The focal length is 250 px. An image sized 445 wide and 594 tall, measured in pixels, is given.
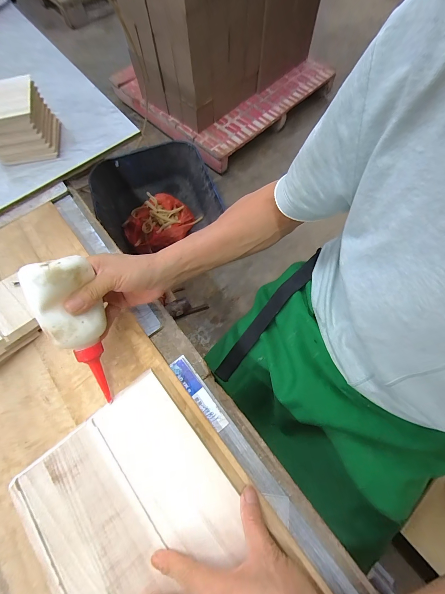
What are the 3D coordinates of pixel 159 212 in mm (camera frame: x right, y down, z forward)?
(-301, -398, 1181)

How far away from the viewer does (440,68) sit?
5.81 inches

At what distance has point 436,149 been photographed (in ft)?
0.533

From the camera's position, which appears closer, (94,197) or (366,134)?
(366,134)

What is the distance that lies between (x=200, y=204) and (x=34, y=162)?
0.842 metres

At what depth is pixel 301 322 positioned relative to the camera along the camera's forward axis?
35.9 cm

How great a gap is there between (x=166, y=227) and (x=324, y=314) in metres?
0.987

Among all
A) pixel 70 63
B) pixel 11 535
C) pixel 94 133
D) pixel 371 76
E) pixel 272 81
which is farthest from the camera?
pixel 272 81

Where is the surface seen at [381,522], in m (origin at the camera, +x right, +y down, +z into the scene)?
(0.206, 0.292, 0.322)

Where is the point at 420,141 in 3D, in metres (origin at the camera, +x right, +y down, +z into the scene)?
(0.135, -0.107, 0.170)

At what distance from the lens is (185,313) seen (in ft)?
3.466

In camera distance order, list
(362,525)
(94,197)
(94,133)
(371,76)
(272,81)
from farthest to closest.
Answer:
(272,81)
(94,197)
(94,133)
(362,525)
(371,76)

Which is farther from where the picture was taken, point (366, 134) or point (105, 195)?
point (105, 195)

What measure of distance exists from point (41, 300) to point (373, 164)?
1.043 ft

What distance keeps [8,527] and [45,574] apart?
63mm

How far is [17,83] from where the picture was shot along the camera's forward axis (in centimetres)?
40.9

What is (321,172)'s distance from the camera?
251 millimetres

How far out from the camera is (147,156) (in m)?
1.200

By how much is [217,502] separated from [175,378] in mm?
137

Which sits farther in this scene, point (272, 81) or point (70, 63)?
point (272, 81)

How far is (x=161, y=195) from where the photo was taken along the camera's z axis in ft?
3.926

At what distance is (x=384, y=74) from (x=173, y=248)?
246 mm

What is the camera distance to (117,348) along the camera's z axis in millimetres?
331
